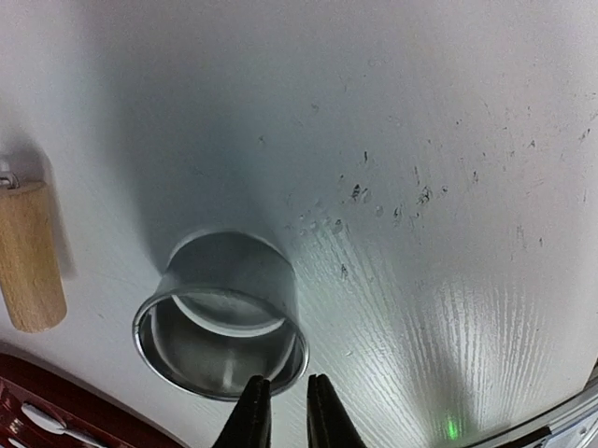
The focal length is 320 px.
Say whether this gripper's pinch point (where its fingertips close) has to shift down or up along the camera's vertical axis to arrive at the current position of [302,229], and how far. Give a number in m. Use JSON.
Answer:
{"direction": "up", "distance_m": 0.050}

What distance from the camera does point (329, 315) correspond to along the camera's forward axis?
0.454 ft

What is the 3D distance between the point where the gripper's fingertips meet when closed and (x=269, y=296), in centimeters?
3.1

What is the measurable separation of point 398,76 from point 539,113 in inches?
2.33

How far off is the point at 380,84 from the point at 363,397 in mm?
171

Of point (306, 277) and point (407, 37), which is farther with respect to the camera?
point (306, 277)

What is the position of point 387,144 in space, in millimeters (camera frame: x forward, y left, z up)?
(101, -31, 27)

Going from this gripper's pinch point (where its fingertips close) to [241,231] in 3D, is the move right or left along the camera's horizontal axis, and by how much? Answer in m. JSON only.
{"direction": "left", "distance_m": 0.021}

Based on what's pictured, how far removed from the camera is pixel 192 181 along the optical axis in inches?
4.29

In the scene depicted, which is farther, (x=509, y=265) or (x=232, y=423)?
(x=509, y=265)

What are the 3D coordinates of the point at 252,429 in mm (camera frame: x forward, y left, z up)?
(63, 9, -47)

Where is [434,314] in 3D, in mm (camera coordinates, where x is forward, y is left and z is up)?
(138, -67, -42)

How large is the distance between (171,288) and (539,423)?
0.361m

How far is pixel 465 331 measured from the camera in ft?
0.475

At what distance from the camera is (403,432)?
0.203 m

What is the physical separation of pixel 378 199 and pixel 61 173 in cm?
12.6

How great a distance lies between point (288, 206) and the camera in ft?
0.370

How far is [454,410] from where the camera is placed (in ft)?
0.619

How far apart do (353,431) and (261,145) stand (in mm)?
87

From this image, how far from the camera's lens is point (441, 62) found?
8.6cm

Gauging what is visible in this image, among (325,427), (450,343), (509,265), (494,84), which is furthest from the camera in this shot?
(450,343)

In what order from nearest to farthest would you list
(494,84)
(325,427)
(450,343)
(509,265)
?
(325,427), (494,84), (509,265), (450,343)

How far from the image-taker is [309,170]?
10.6cm

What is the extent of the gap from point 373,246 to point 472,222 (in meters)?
0.042

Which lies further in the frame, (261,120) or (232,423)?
(261,120)

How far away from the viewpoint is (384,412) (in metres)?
0.184

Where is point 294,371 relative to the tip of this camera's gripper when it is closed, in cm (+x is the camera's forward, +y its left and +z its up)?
(1.4, 0.1, -0.1)
